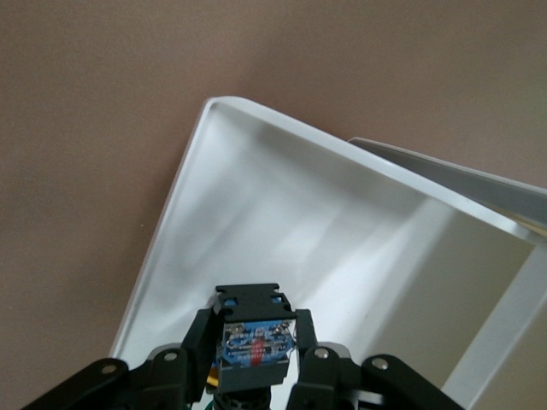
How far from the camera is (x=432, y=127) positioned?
0.880ft

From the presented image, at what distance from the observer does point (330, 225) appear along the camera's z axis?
0.174 m

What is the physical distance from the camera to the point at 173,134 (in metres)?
0.203

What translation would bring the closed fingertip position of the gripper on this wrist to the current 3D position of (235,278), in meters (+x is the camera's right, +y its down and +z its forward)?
(-0.010, -0.022, 0.008)

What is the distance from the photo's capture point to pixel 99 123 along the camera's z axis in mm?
187

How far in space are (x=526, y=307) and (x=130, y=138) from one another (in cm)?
20.9

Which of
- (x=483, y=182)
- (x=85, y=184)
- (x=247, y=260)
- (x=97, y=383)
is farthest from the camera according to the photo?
(x=85, y=184)

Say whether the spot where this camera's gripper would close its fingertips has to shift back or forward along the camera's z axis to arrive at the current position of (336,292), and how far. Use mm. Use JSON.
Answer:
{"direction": "forward", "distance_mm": 30}

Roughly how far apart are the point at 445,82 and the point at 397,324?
18.8 centimetres

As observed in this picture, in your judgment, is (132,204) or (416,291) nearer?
(416,291)

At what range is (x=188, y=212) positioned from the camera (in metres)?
0.150

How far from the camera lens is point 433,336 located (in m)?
0.174

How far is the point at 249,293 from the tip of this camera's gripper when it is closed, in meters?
0.016

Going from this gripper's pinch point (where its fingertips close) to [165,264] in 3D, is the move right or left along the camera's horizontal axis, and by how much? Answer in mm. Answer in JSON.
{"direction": "left", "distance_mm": 42}

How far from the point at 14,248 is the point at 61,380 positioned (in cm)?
10.7

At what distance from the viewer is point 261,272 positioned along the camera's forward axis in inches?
6.86

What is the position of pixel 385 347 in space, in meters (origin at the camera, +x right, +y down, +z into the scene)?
(0.066, 0.085, 0.198)

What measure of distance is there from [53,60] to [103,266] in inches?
4.88

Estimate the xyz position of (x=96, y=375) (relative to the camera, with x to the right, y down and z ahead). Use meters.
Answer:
(-0.057, 0.054, 0.104)

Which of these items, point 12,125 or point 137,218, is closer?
point 12,125

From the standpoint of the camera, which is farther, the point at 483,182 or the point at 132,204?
the point at 132,204

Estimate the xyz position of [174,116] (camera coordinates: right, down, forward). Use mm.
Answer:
(-61, -54, 199)

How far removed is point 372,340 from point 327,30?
0.197 meters

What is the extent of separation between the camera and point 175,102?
19.7 centimetres

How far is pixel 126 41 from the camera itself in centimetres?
17.7

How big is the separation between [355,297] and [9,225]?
206mm

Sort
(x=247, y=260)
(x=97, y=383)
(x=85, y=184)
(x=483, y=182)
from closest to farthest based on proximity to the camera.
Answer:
(x=97, y=383)
(x=483, y=182)
(x=247, y=260)
(x=85, y=184)
